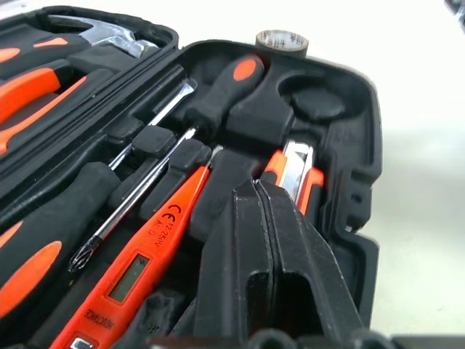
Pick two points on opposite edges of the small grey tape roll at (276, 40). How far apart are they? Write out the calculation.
True span ≈ 4.7 cm
Edges: (257, 35), (307, 48)
Apparent span = √((307 − 257)² + (48 − 35)²) = 52 px
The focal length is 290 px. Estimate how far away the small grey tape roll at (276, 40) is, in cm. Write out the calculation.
Depth = focal length × true span ÷ apparent span = 290 × 4.7 ÷ 52 = 26.2 cm
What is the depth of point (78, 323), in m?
0.087
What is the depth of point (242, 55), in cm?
20.8
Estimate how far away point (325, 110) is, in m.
0.175
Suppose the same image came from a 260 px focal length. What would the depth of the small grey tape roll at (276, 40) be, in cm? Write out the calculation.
Depth = focal length × true span ÷ apparent span = 260 × 4.7 ÷ 52 = 23.5 cm
